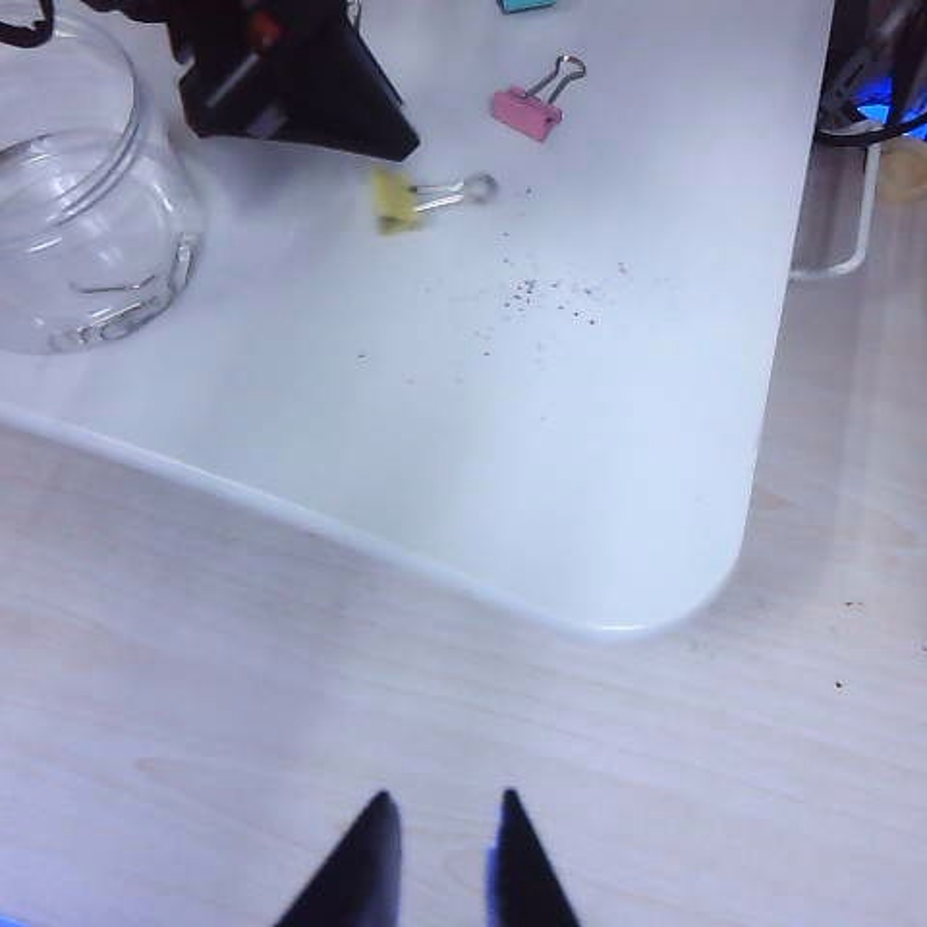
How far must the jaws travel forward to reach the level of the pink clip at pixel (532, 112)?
32.4 cm
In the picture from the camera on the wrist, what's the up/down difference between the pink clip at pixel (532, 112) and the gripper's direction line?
1.4 cm up
